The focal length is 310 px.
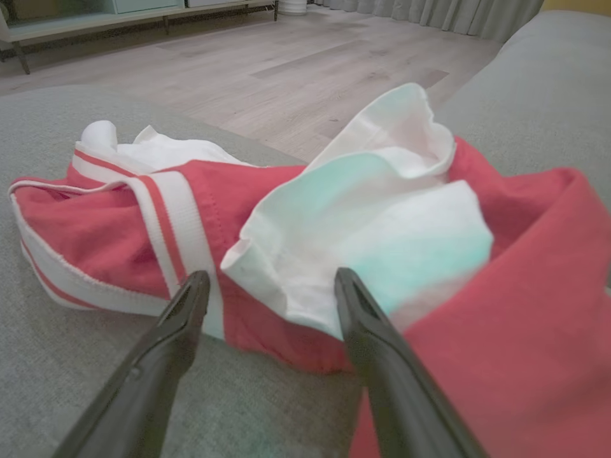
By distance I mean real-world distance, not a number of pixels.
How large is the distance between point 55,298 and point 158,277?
4.7 cm

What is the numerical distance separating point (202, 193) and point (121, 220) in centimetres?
3.0

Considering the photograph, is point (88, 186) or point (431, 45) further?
point (431, 45)

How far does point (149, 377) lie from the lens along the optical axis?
0.205 feet

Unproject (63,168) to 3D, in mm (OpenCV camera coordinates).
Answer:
(-179, -46, 214)

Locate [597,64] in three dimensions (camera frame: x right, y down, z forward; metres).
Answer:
(0.617, -0.349, 0.733)

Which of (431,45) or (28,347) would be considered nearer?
(28,347)

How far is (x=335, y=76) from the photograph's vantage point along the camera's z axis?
1664 mm

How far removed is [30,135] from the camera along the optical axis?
0.252 metres

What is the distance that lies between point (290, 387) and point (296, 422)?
0.49 inches

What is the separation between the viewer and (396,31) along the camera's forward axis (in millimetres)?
2645

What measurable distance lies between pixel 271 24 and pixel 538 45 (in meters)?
2.115

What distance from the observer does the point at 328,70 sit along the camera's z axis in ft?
5.694

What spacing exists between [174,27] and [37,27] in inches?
39.72

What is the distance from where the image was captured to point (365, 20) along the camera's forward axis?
2.878m

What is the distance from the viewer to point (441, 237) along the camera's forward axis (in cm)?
10.6

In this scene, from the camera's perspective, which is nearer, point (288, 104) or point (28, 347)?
point (28, 347)

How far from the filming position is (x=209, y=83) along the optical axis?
56.82 inches

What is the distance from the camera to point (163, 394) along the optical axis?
64 millimetres

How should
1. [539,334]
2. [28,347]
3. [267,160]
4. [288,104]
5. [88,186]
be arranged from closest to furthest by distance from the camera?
[539,334]
[28,347]
[88,186]
[267,160]
[288,104]

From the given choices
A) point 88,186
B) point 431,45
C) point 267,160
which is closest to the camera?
point 88,186

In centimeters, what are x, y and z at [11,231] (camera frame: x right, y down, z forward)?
(-16.8, 0.0, 15.9)

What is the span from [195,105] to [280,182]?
130.0cm
